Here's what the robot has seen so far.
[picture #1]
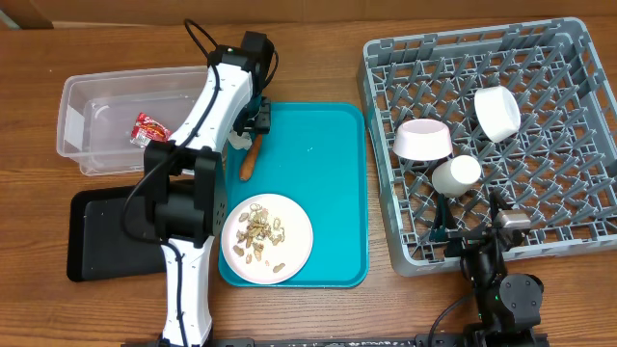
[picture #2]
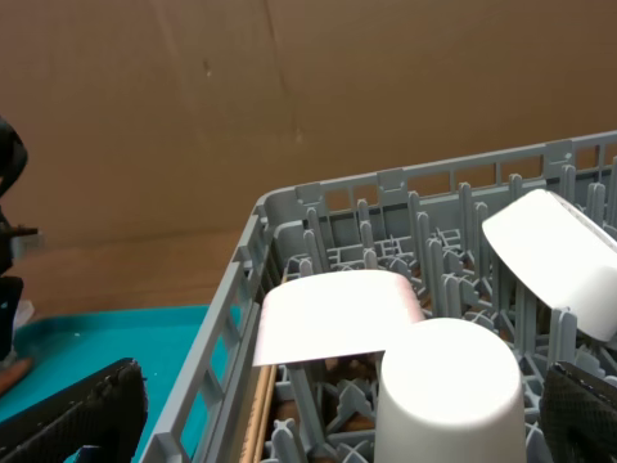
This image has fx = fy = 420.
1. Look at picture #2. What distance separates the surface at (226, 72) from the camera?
56.7cm.
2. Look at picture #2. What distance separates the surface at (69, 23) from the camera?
57.9cm.
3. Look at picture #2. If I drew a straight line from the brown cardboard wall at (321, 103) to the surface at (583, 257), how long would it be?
40.0cm.
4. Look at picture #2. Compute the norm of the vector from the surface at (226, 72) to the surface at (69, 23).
22.1cm.
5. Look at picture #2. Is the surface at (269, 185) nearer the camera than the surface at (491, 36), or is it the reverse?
The surface at (491, 36).
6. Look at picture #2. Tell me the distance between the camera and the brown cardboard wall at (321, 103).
56.1cm.
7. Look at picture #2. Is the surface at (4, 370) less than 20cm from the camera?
No.
